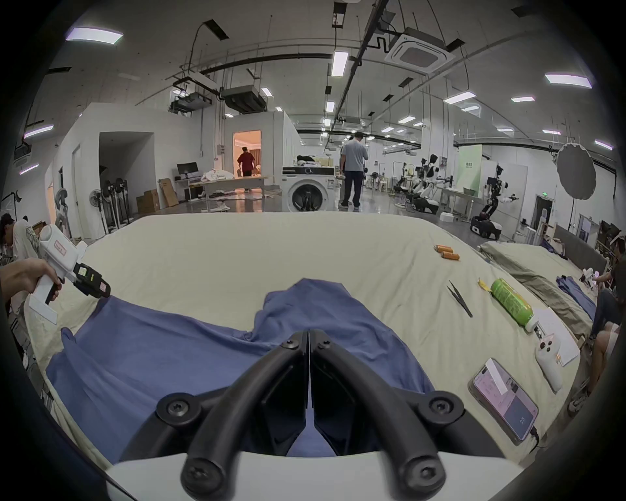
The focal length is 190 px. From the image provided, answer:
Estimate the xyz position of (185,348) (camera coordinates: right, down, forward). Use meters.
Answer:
(-0.202, 0.154, 0.221)

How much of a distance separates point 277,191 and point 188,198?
10.052 ft

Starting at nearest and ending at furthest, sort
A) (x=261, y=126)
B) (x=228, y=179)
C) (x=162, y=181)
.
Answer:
(x=228, y=179)
(x=162, y=181)
(x=261, y=126)

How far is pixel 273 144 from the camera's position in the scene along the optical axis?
5918mm

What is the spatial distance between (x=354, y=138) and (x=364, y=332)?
3.930 metres

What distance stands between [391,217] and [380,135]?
8112mm

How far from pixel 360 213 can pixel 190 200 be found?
19.117 feet

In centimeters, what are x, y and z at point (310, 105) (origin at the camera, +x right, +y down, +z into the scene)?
(-13.4, -654.7, 670.7)

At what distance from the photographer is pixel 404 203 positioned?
5.154m

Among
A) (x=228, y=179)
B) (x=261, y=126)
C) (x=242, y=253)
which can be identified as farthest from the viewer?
(x=261, y=126)

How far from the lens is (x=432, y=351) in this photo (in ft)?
0.751

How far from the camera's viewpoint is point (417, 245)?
24.29 inches

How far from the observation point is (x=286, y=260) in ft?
1.623

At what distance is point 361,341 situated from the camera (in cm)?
24.7

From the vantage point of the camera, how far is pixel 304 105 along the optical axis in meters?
6.712

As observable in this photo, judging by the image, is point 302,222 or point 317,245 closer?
point 317,245

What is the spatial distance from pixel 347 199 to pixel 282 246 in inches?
138.91

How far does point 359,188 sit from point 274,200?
2.291 metres

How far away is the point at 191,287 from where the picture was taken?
0.363 metres

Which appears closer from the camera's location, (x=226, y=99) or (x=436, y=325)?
(x=436, y=325)

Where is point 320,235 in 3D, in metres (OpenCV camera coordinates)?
(0.025, -0.056, 0.675)

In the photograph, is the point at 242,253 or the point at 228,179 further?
the point at 228,179

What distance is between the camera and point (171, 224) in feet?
2.657
